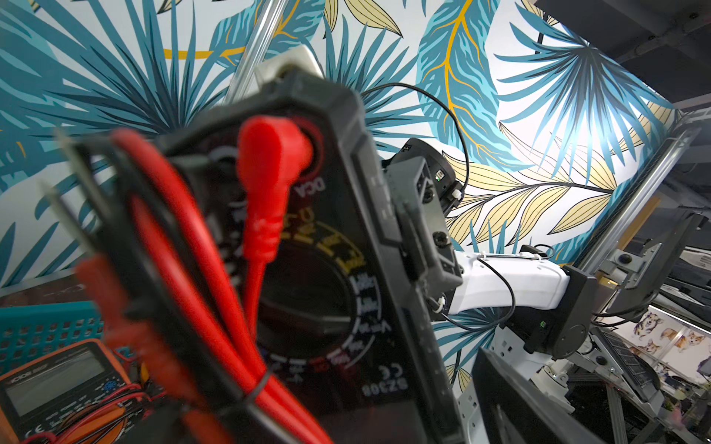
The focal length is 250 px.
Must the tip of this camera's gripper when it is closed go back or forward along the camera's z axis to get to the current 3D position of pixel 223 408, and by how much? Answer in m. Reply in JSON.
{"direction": "back", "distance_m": 0.048}

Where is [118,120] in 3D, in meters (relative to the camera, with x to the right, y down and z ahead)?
(-0.419, -0.167, 0.440)

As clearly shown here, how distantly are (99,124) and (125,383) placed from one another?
0.396 metres

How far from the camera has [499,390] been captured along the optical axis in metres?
0.079

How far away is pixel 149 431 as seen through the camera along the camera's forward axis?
6.1 centimetres

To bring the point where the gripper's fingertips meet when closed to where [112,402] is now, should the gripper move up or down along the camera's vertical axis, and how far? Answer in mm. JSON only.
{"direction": "down", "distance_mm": 113}

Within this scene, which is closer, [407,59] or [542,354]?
[542,354]

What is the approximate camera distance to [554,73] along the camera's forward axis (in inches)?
24.02

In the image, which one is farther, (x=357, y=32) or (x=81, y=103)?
(x=357, y=32)

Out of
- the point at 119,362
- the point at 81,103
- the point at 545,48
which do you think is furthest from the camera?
the point at 545,48

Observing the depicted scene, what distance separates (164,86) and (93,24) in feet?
0.459

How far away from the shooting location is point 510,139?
2.090ft

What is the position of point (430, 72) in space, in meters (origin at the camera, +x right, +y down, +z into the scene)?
(0.190, -0.352, 0.629)

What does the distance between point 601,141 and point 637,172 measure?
4.90 inches

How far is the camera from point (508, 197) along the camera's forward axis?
658 millimetres

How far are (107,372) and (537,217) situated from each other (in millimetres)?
860

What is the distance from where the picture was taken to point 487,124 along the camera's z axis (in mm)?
636

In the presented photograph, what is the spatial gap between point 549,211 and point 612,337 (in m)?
0.350

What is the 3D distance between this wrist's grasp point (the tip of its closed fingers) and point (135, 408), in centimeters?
29.0

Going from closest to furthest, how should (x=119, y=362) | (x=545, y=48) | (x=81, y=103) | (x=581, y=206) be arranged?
(x=119, y=362), (x=81, y=103), (x=545, y=48), (x=581, y=206)

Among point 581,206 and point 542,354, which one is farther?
point 581,206

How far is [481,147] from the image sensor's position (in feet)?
2.113

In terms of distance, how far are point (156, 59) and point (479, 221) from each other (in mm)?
780

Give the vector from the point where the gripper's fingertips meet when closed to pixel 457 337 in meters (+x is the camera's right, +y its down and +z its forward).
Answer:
(0.307, 0.276, 0.646)

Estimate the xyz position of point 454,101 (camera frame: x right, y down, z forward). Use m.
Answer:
(0.253, -0.285, 0.634)

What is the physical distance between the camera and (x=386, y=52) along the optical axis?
63.2 centimetres

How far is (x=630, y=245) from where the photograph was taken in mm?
669
